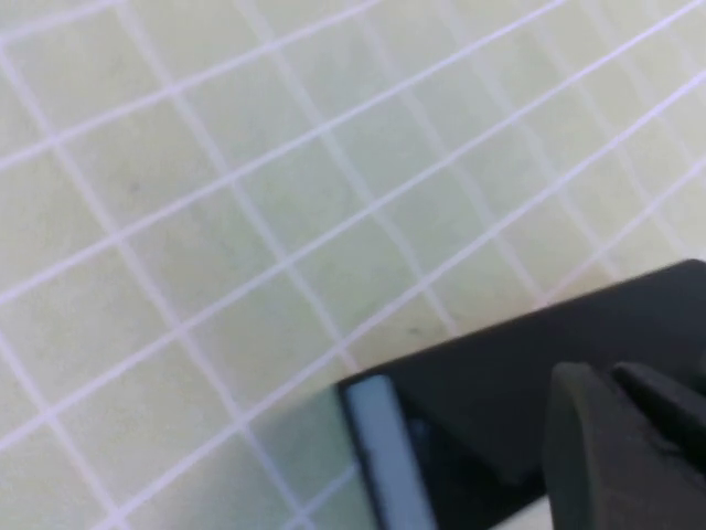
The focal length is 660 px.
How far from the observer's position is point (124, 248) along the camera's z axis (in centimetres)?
22.6

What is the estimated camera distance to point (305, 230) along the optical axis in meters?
0.25

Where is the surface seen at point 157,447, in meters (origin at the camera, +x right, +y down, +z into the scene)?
(-0.061, 0.056, 0.215)

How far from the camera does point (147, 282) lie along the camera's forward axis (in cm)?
22.6

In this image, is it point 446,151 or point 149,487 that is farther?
point 446,151

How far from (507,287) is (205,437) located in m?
0.14

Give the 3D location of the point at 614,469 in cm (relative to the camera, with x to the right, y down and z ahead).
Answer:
(2.9, 2.2, 7.4)

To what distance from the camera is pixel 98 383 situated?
213 mm

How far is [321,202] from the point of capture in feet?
0.85

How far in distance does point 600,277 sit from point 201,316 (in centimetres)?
18.8

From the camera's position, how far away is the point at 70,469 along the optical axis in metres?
0.20

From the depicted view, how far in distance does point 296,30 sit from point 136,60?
6.9 cm

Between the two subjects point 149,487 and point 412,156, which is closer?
point 149,487

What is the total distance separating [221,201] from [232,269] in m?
0.03

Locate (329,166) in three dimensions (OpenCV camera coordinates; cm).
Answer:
(-0.8, -4.3, 26.5)

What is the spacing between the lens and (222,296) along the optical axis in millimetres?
235

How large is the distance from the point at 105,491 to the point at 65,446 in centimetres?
1.8

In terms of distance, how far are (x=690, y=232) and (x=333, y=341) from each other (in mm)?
211

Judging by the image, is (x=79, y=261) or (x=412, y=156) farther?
(x=412, y=156)

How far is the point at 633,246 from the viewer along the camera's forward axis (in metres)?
0.33

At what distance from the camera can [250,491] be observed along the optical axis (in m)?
0.22
